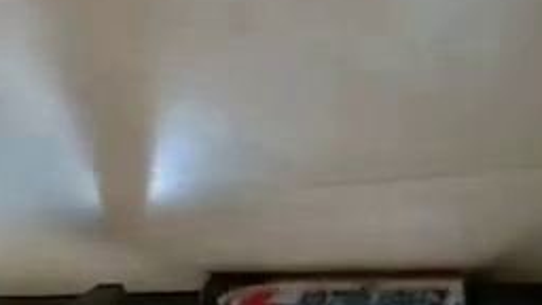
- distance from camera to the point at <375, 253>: 0.09 meters.
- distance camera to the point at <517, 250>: 0.09 meters.
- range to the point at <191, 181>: 0.07 meters.
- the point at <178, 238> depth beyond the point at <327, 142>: 0.03 meters.
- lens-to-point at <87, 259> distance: 0.11 meters.
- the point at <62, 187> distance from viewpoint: 0.08 meters.
